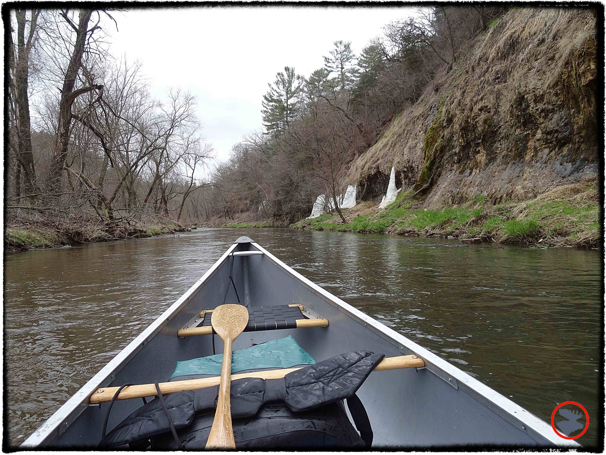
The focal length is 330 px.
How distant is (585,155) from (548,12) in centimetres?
386

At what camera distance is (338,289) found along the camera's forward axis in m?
3.74

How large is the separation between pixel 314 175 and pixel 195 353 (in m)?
19.9

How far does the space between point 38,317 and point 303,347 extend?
249cm

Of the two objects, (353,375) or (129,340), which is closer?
(353,375)

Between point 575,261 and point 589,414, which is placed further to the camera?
point 575,261

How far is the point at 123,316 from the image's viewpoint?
2939 millimetres

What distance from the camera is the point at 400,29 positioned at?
1627cm

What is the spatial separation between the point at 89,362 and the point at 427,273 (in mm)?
3739

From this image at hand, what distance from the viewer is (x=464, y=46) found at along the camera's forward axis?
13.5m

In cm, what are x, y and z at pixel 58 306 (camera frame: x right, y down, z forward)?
(-248, 80, 330)

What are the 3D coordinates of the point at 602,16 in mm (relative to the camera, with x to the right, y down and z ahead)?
(1856, -1305, 2012)

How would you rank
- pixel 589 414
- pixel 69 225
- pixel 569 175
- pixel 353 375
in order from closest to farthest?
pixel 353 375
pixel 589 414
pixel 569 175
pixel 69 225

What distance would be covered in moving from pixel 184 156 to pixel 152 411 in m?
22.4

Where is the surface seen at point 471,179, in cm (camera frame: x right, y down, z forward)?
(501, -141, 964)

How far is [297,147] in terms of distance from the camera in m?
27.0

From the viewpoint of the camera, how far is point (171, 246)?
32.3 feet

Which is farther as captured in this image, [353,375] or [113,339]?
[113,339]

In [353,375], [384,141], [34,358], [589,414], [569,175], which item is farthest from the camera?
[384,141]

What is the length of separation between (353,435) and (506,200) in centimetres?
829

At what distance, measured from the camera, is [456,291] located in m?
3.43

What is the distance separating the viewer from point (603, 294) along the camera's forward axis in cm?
247

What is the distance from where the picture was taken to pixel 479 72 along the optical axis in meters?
10.2
